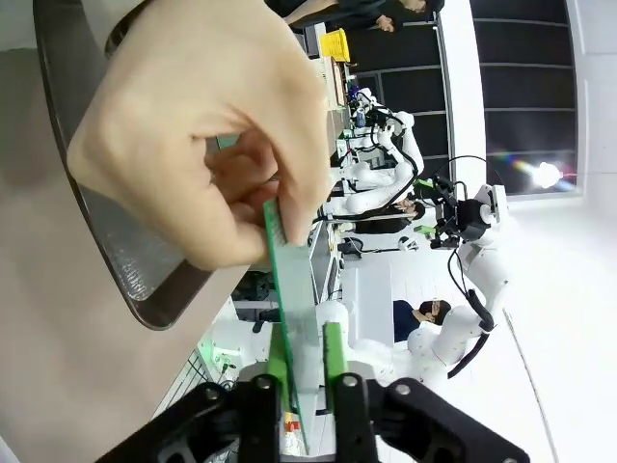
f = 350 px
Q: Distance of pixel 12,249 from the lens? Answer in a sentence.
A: The depth is 0.30 m.
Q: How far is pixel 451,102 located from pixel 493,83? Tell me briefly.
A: Roughly 0.83 m.
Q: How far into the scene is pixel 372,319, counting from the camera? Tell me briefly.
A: Around 2.30 m.
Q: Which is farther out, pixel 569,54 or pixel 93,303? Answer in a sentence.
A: The farther one is pixel 569,54.
